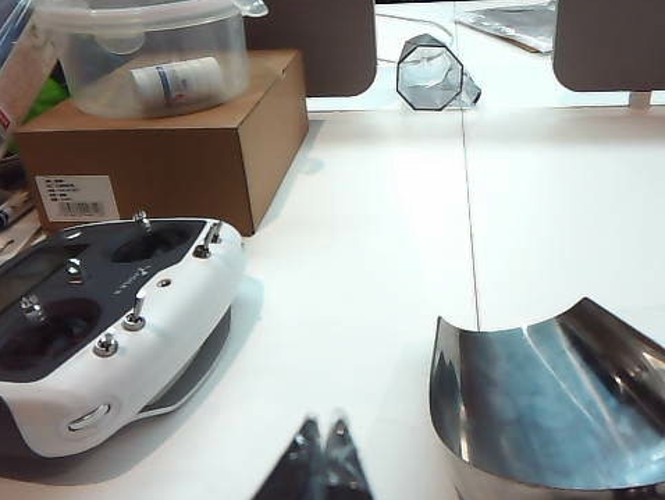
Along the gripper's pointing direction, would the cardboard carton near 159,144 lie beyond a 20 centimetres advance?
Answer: yes
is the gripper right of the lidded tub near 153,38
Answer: yes
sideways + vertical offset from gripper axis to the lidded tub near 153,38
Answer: left 163 millimetres / down 44 millimetres
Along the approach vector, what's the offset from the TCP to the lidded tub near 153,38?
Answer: 388 millimetres
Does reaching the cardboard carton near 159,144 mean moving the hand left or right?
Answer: left
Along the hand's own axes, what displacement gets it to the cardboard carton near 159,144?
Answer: left 162 millimetres / down 114 millimetres / forward 357 millimetres
